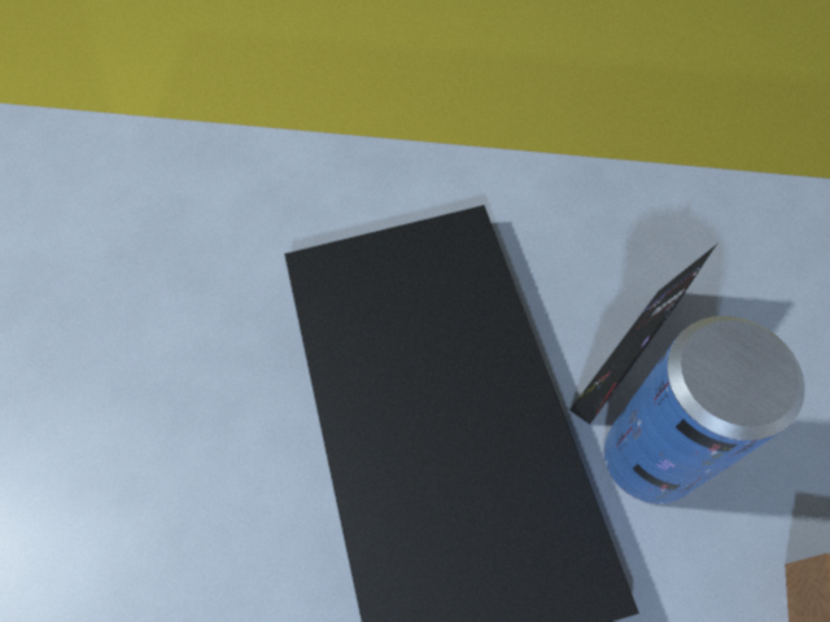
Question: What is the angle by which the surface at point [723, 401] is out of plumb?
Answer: 90°

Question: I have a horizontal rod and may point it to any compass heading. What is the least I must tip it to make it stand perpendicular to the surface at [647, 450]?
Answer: 0°

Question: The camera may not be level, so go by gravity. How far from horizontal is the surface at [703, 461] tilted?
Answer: 90°

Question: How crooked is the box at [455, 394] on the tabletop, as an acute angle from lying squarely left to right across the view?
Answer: 75°

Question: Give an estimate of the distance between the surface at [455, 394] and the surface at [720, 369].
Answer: 6.1 inches

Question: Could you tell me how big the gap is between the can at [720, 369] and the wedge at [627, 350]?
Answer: 0.4 inches

